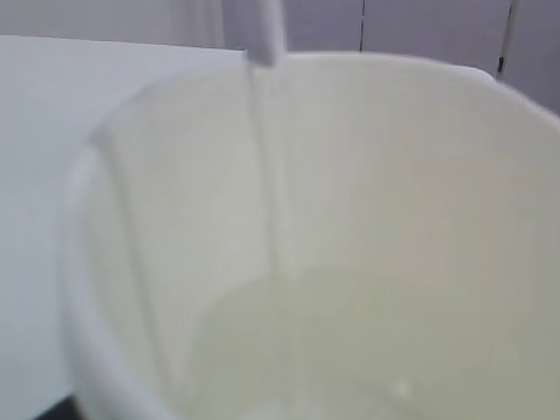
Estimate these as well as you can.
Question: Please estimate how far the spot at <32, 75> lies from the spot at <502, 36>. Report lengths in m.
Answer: 1.567 m.

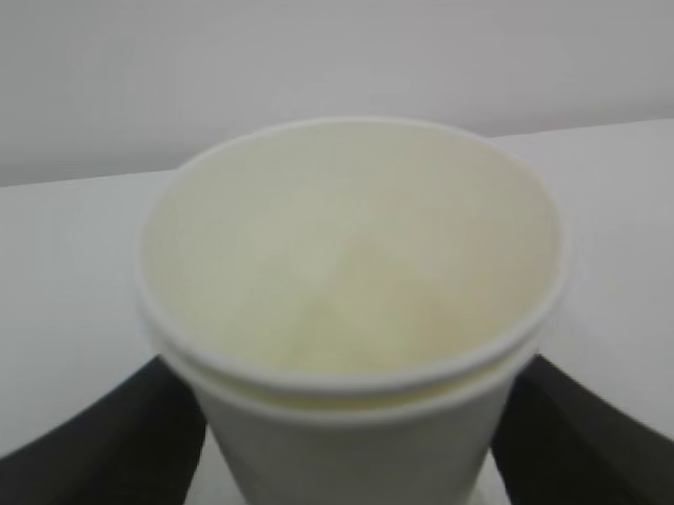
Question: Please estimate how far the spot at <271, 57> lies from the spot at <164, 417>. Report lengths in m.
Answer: 0.228 m.

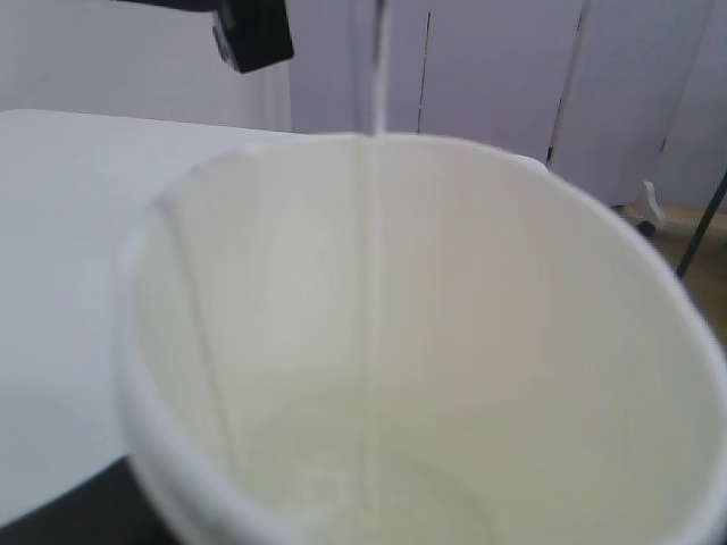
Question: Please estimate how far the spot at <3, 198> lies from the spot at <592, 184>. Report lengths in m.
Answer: 1.887 m.

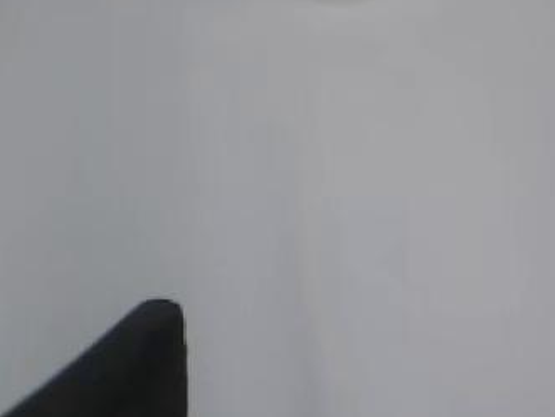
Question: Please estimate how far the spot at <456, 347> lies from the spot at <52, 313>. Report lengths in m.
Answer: 0.190 m.

